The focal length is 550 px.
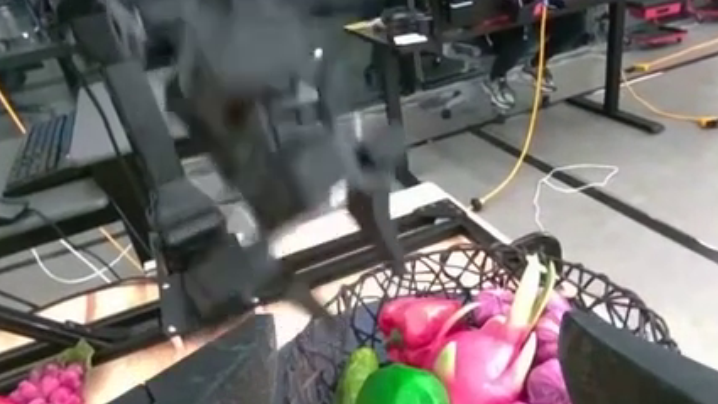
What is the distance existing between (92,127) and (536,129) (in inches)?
106.13

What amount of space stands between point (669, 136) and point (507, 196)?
1053 millimetres

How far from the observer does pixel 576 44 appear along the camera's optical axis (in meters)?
3.609

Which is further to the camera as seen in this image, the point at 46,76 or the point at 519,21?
the point at 46,76

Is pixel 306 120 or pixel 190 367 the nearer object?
pixel 190 367

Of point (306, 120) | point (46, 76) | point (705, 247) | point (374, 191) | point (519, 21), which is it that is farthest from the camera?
point (46, 76)

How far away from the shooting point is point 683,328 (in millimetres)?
1672

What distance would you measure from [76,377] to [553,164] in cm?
260.8

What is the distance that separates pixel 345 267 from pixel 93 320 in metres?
0.351

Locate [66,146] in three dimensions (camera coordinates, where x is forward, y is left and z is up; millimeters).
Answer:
(1151, 602, 113)

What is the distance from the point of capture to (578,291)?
1.644 feet

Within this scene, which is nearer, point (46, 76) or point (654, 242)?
point (654, 242)

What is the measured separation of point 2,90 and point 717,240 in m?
3.624

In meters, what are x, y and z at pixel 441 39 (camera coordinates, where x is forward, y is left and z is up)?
(2.342, -0.351, 0.678)

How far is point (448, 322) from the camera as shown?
467 mm

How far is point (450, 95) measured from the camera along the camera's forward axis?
3.710m

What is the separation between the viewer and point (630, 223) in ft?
7.312

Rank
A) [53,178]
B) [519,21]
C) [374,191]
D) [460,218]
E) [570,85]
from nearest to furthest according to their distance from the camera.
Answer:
[374,191]
[460,218]
[53,178]
[519,21]
[570,85]

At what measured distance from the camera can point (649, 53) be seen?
402.7cm

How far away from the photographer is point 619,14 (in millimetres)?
2958

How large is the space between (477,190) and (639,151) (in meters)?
0.888

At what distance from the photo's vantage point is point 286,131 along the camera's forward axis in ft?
1.166

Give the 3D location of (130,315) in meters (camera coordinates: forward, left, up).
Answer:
(0.712, 0.297, -0.148)
